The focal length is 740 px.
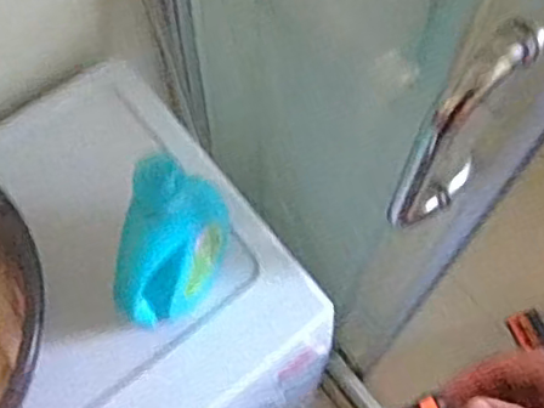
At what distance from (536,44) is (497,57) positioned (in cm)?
2.6

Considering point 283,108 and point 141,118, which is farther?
point 283,108

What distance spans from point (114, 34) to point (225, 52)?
18.3 centimetres

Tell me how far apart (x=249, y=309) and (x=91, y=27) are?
37.9 centimetres

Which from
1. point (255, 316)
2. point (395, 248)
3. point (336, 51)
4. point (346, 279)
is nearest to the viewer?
point (255, 316)

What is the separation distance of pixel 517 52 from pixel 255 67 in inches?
24.53

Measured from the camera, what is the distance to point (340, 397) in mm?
1506

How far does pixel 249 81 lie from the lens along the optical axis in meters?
1.079

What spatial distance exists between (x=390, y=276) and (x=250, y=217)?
0.553m

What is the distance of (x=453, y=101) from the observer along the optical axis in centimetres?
49.7

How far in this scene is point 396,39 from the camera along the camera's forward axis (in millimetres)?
1065

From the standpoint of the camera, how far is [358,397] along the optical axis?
1.483 m

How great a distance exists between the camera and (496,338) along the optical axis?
1.655 meters

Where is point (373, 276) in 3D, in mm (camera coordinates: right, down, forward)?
(182, 130, 1335)

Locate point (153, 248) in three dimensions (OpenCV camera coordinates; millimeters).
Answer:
(-103, 38, 643)

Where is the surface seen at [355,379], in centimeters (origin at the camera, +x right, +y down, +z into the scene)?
(16.5, 34.9, 147.8)

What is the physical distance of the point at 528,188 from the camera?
5.789 ft

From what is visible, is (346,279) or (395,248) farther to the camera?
(346,279)

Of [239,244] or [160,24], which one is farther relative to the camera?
[160,24]

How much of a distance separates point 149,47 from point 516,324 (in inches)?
31.61

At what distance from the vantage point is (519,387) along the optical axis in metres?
0.472

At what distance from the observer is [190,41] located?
0.976 metres

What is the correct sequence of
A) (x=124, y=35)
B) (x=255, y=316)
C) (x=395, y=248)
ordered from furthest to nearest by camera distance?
1. (x=395, y=248)
2. (x=124, y=35)
3. (x=255, y=316)
